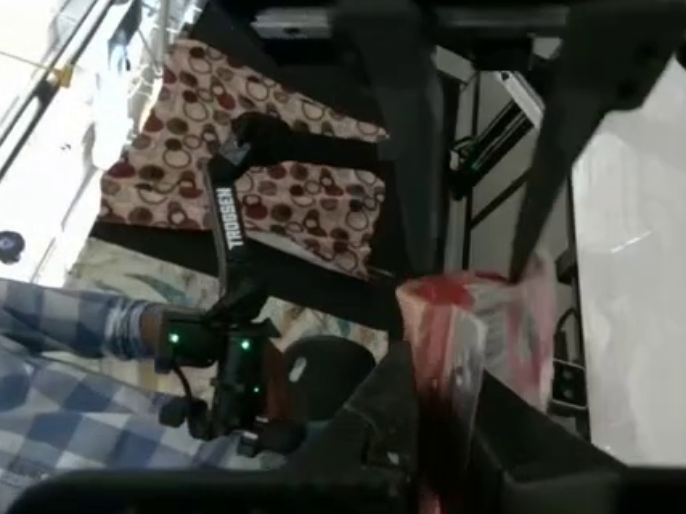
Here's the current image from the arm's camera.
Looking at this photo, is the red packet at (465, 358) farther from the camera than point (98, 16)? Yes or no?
no

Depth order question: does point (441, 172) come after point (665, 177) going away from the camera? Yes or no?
no

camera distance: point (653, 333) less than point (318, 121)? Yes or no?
yes

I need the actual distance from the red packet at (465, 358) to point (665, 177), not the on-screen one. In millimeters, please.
509 mm

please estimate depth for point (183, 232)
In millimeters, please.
2165 mm

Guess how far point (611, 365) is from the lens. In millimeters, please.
474 mm

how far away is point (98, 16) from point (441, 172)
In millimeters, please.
3652 mm

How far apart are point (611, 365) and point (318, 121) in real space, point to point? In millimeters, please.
2497 mm

